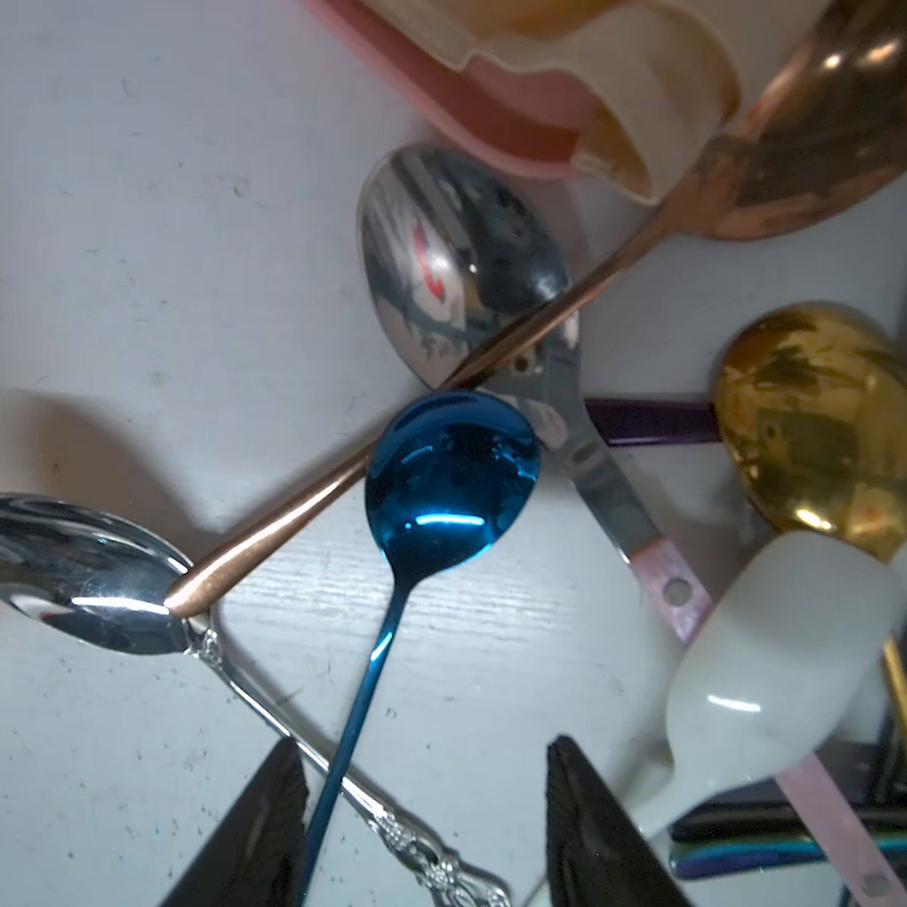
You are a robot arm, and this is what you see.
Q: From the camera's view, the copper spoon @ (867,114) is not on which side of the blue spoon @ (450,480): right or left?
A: left
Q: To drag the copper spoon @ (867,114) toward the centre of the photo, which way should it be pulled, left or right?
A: left
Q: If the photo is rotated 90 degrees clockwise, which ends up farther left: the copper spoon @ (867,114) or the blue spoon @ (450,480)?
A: the blue spoon
